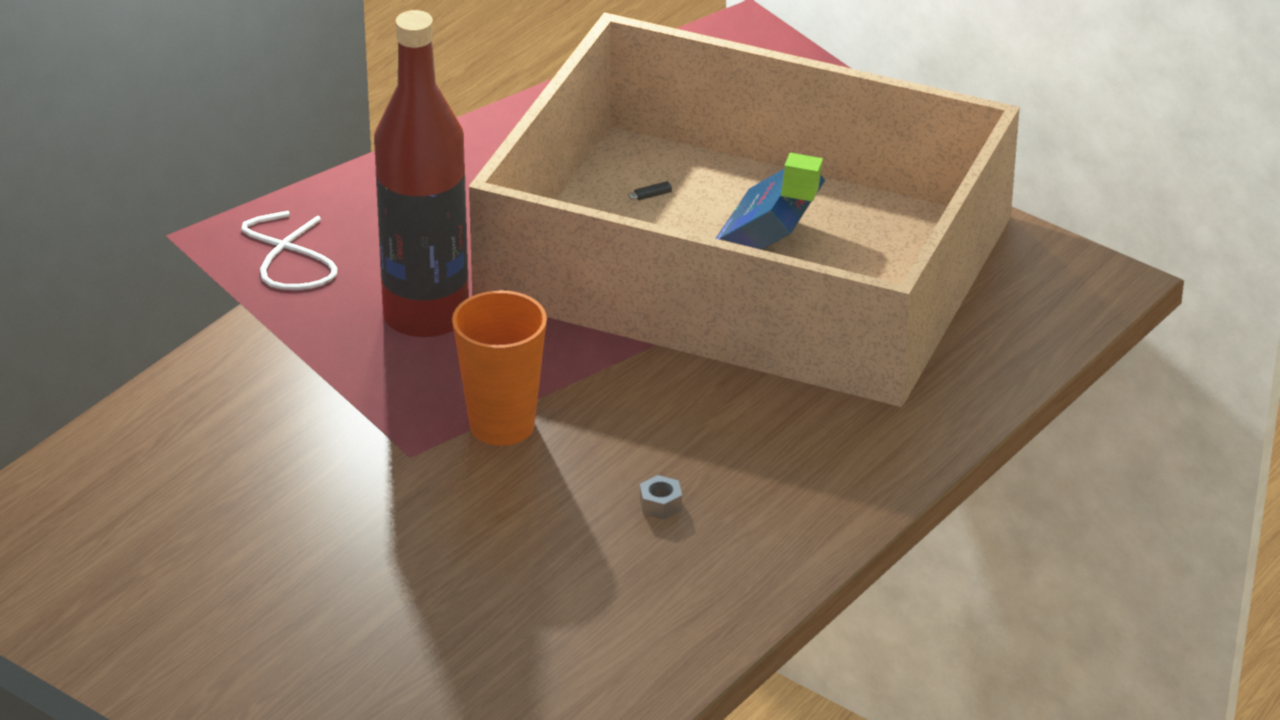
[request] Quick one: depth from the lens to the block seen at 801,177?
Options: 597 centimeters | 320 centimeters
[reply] 320 centimeters
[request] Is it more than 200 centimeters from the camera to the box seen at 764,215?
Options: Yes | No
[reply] Yes
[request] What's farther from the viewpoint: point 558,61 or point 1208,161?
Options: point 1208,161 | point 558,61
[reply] point 558,61
